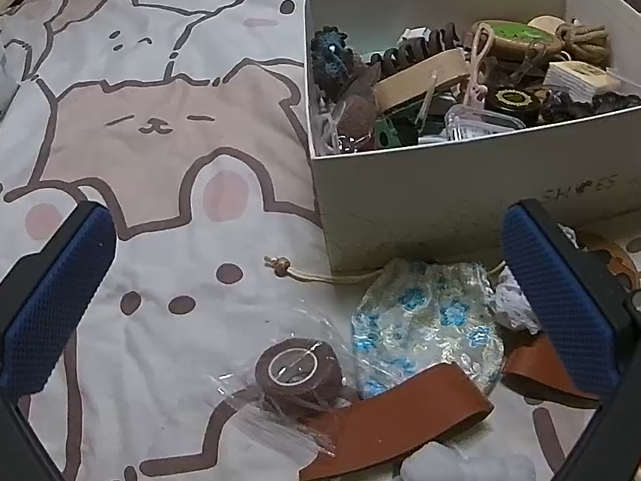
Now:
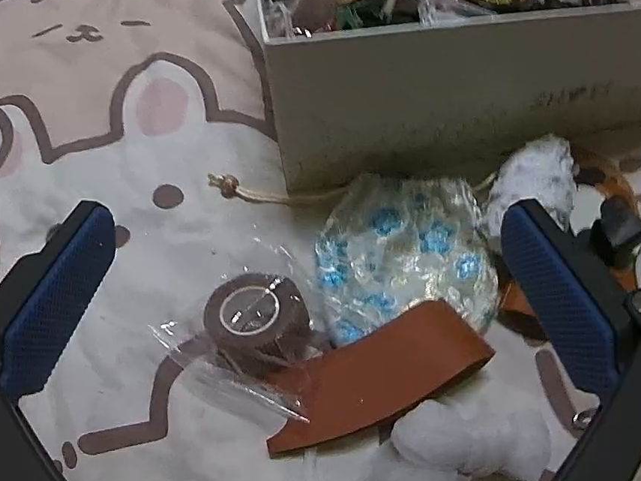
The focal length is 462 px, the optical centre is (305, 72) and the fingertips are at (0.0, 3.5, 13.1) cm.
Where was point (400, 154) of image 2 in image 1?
[426, 243]
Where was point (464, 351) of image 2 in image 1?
[467, 402]
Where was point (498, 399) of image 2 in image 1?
[495, 446]
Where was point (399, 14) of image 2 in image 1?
[433, 118]
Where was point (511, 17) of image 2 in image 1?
[524, 128]
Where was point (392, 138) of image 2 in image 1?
[418, 230]
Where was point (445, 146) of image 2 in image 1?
[464, 236]
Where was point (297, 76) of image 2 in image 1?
[340, 182]
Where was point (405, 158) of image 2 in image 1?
[430, 246]
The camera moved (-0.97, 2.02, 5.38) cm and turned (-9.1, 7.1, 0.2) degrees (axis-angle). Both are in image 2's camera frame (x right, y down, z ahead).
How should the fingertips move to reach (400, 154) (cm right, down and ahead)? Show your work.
In image 1: (426, 243)
Lens distortion: too large to triangulate
Depth ≈ 26.5 cm
Right of the camera ≈ 5.6 cm
Down from the camera ≈ 4.8 cm
From the fingertips = (right, down, depth) - fingertips = (5.6, 4.8, 26.5) - (0.0, 3.5, 13.1) = (5.6, 1.3, 13.4) cm
Between the fingers? no
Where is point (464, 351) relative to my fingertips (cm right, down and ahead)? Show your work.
In image 1: (467, 402)
Lens distortion: too large to triangulate
Depth ≈ 17.3 cm
Right of the camera ≈ 7.2 cm
Down from the camera ≈ 12.7 cm
From the fingertips = (right, down, depth) - fingertips = (7.2, 12.7, 17.3) - (0.0, 3.5, 13.1) = (7.2, 9.2, 4.2) cm
Between the fingers? no
